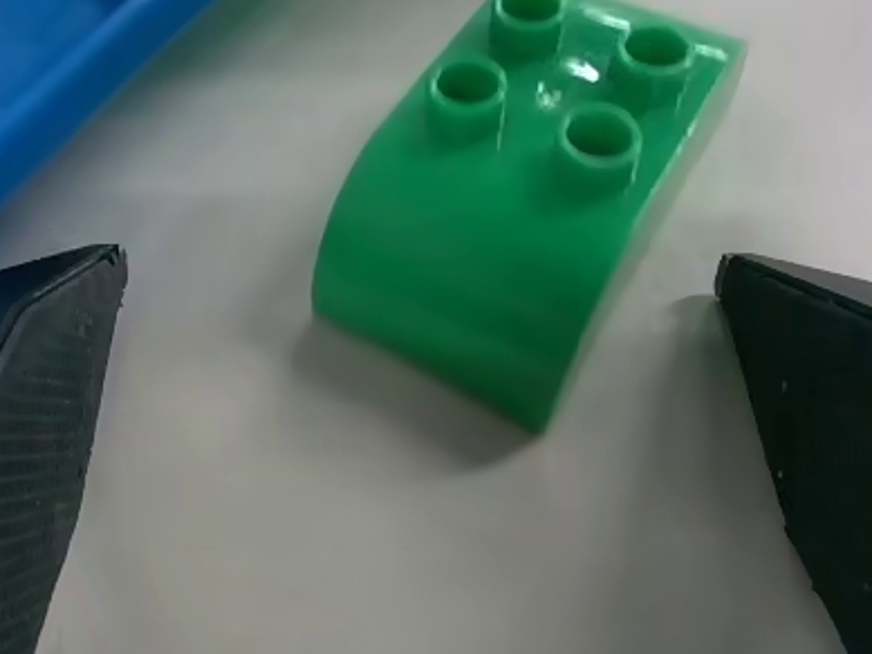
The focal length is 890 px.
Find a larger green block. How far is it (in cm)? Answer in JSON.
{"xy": [501, 200], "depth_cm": 9.3}
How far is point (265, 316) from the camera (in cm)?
10.7
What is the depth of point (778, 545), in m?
0.083
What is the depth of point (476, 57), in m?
0.099
